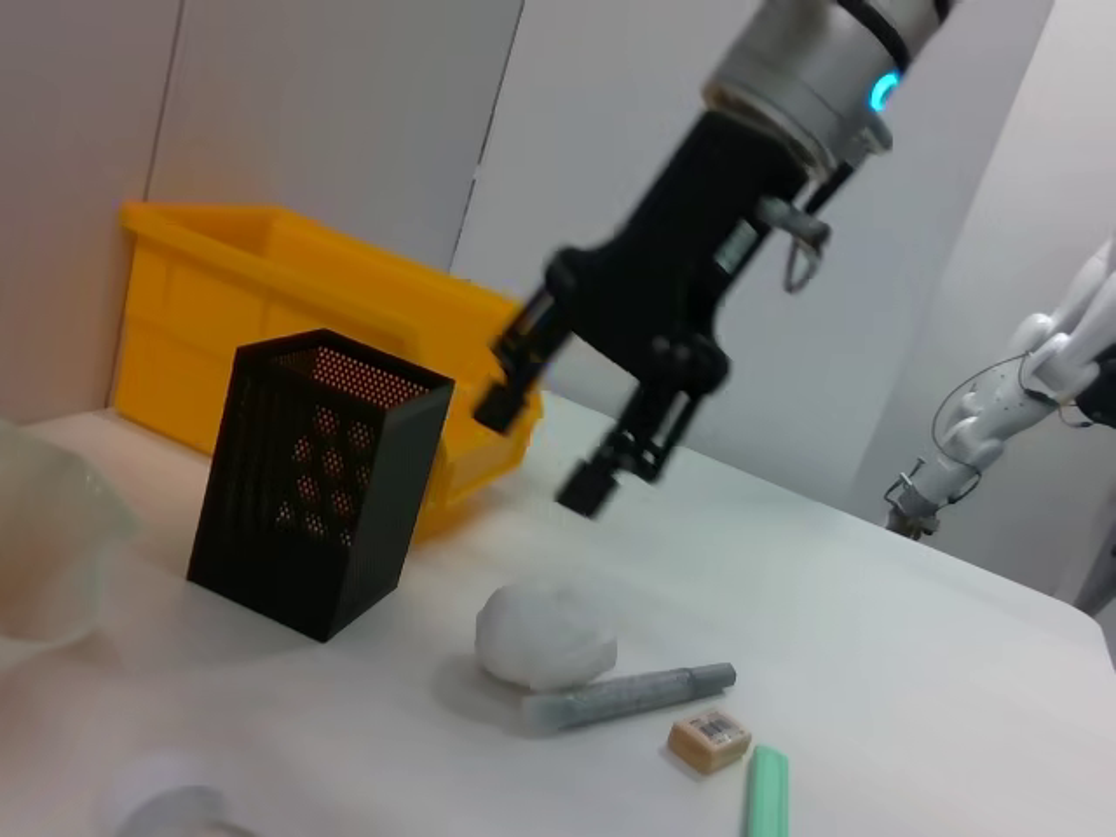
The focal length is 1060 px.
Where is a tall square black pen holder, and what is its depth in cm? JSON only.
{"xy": [332, 426], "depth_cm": 43.8}
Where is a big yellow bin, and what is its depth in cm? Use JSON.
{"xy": [227, 278], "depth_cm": 56.5}
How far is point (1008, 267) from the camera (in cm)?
234.3
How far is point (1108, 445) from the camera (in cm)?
233.4
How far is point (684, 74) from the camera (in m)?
0.889
